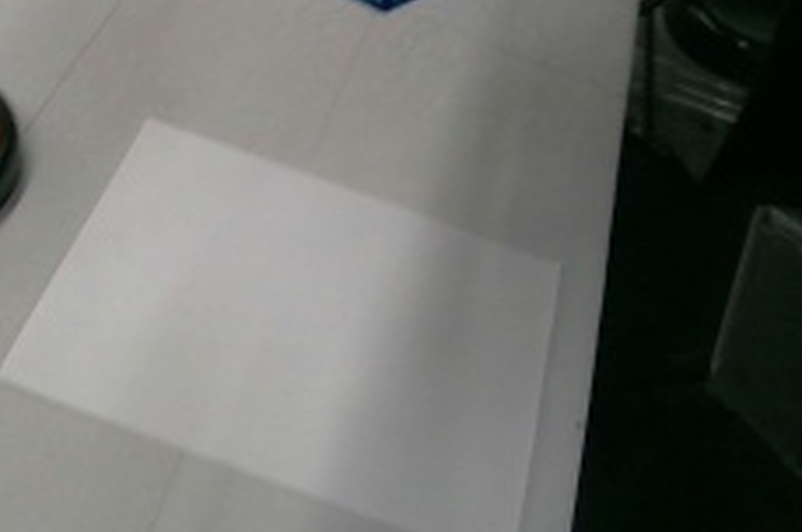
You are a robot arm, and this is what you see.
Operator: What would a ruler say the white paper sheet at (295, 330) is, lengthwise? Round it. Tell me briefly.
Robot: It's about 6 in long.
